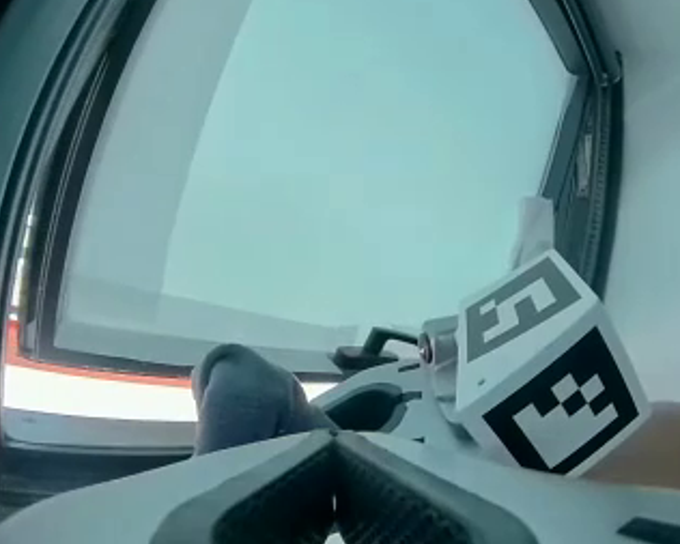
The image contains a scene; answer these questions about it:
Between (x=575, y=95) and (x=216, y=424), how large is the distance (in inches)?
37.25

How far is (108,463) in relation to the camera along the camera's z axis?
0.14 meters

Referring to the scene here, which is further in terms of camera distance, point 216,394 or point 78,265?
point 78,265

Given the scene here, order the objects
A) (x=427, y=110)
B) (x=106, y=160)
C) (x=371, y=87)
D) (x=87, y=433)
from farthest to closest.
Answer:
(x=427, y=110), (x=371, y=87), (x=106, y=160), (x=87, y=433)

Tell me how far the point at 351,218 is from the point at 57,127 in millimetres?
321

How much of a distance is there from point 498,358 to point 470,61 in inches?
20.39

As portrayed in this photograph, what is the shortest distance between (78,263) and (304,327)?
269 mm

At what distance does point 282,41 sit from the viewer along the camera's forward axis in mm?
291

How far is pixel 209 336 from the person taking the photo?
0.34 meters

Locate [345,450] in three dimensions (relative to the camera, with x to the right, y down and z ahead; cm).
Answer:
(0.2, 5.6, 9.4)

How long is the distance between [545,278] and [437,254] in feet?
1.35

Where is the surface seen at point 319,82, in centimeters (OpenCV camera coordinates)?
(-2.2, -20.9, 32.8)

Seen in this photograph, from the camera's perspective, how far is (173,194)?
281 millimetres

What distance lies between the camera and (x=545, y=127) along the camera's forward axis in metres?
0.63

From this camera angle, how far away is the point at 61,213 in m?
0.20

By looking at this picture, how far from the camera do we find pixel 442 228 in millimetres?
518

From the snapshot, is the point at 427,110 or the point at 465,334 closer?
the point at 465,334

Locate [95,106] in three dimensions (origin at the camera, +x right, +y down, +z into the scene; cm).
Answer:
(-17.7, -12.2, 18.7)

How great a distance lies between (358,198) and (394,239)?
9.3 centimetres

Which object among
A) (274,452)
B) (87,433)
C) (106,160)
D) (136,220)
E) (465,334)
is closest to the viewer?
(274,452)

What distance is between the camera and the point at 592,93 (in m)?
0.61

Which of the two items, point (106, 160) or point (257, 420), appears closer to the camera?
point (257, 420)

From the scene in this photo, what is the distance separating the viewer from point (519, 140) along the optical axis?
58.2 cm
